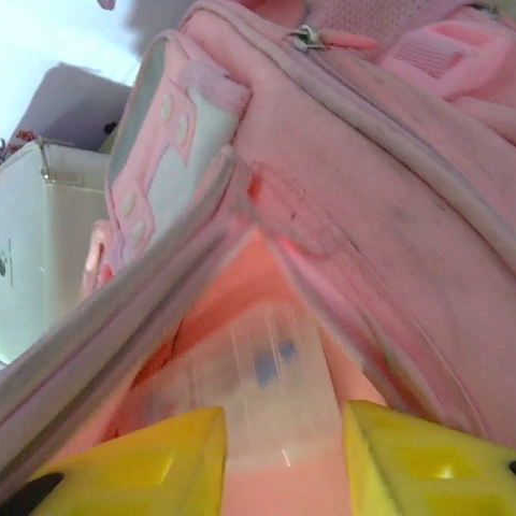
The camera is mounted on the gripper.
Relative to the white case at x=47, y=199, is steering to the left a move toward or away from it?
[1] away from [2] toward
2
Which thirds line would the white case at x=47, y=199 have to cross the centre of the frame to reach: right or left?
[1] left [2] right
2
